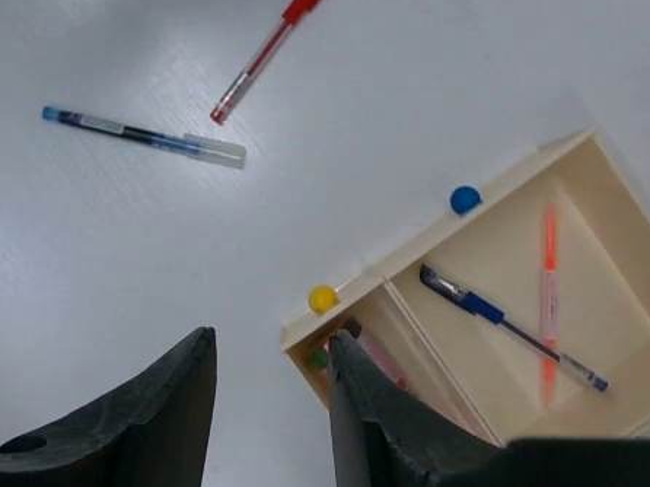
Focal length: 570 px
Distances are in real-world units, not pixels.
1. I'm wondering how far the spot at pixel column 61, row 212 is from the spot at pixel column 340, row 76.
~216mm
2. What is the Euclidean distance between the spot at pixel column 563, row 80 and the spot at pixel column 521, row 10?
They're about 57mm apart.
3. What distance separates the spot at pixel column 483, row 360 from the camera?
I'd say 409mm.
